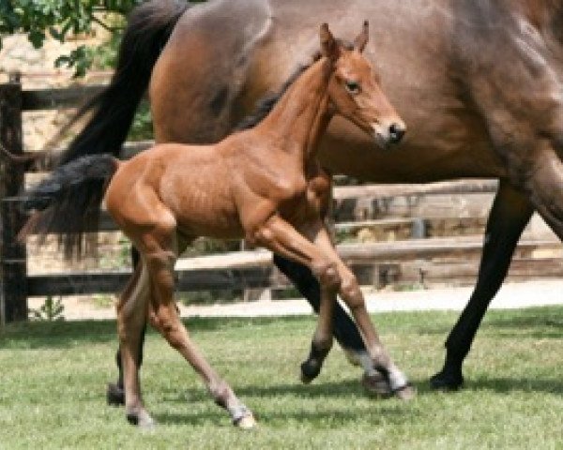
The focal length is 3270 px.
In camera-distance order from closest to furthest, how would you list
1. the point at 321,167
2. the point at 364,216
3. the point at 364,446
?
the point at 364,446 < the point at 321,167 < the point at 364,216

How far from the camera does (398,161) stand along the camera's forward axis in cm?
1587

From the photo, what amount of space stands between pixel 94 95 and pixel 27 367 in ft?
7.72

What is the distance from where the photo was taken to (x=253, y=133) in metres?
13.8

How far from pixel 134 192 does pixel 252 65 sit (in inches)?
129

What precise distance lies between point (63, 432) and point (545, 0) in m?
3.57

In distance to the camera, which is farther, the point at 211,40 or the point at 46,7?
the point at 46,7

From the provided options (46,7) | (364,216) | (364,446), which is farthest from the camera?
(364,216)

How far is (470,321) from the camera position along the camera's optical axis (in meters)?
16.6

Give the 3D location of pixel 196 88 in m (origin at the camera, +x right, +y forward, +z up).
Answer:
(-0.45, 17.27, 0.72)

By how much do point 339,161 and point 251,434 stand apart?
349 centimetres

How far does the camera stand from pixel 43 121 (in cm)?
4356

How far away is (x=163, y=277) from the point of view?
13.6 meters

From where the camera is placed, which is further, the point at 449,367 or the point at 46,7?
the point at 46,7

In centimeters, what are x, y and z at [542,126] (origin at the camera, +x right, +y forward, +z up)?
(121, 1512, 46)

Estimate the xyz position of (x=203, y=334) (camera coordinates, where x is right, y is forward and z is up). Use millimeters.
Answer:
(-603, 25109, -841)

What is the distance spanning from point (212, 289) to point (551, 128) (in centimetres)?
1451

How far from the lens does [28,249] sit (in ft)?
121

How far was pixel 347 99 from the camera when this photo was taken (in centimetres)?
1353

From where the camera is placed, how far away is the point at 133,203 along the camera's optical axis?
13633 millimetres

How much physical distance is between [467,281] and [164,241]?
20.5m

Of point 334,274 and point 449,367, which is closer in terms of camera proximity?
point 334,274

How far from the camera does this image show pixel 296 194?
529 inches
